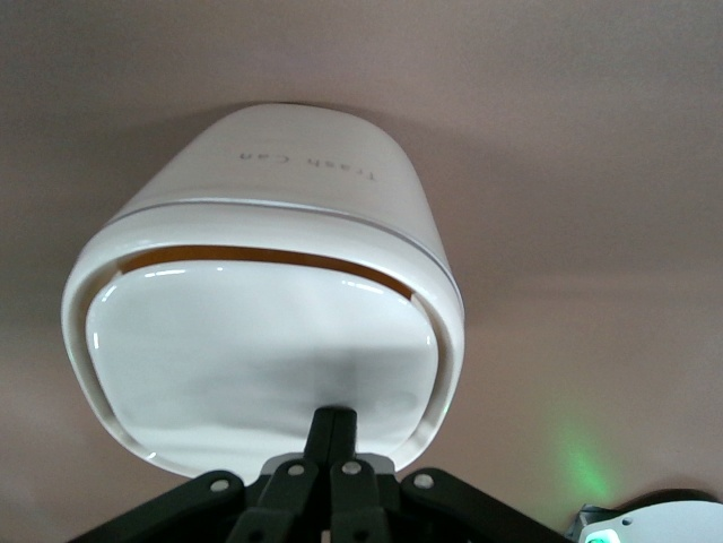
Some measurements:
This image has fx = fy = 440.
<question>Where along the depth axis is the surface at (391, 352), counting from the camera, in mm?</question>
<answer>Estimated at 133 mm.</answer>
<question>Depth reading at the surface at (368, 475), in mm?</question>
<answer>Roughly 104 mm from the viewpoint.</answer>
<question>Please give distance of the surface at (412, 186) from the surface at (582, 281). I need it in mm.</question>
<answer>They're about 163 mm apart.</answer>
